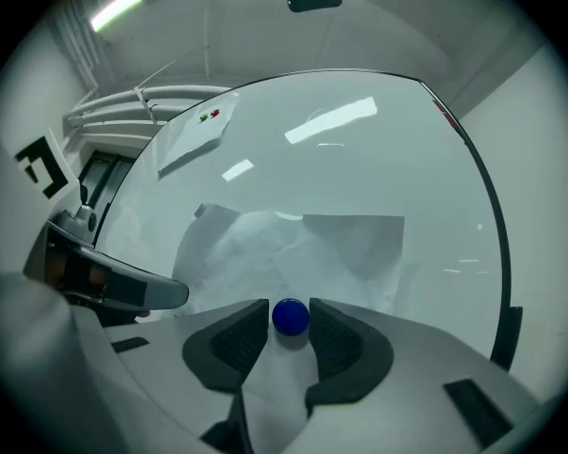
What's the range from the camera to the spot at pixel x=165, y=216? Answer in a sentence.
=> The spot at pixel x=165, y=216 sits about 19.9 cm away.
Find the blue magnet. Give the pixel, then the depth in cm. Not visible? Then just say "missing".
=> x=290, y=317, 10.6 cm
